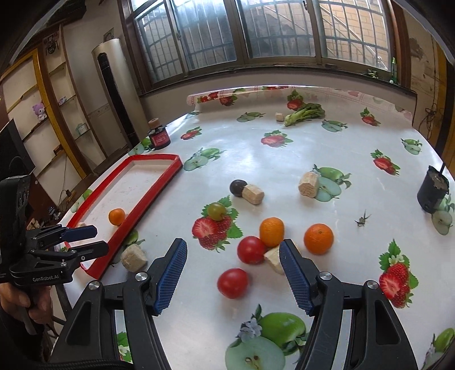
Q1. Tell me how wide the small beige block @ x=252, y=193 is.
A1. 3.1 cm

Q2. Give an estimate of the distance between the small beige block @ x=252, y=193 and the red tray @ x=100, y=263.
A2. 26.1 cm

